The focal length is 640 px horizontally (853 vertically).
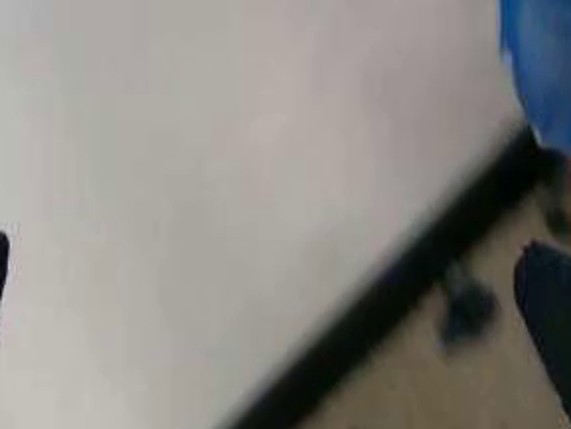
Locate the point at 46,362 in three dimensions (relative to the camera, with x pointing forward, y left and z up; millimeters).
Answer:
(490, 191, -89)

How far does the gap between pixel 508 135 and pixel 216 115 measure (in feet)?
0.773

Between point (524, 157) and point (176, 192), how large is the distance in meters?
0.278

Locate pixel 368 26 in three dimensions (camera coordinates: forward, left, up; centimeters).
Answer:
(48.4, -5.9, 10.2)

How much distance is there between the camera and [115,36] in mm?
438

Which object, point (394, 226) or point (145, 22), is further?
point (394, 226)

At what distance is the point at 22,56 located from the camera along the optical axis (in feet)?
1.394

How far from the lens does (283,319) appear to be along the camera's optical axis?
53.2cm

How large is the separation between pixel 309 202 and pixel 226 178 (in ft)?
0.224

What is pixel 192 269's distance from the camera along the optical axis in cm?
50.0

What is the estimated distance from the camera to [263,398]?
54.6 centimetres

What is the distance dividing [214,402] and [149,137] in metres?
0.183

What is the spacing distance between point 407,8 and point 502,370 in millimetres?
207

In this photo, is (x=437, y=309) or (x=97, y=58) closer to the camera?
(x=97, y=58)

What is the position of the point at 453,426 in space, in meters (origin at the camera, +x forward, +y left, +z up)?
(0.468, -0.118, -0.113)

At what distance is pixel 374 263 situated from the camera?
21.21 inches

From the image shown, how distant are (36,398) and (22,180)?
140mm

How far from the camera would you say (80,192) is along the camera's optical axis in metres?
0.460

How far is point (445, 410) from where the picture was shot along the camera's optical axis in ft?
1.576

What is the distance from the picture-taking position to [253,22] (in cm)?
46.1
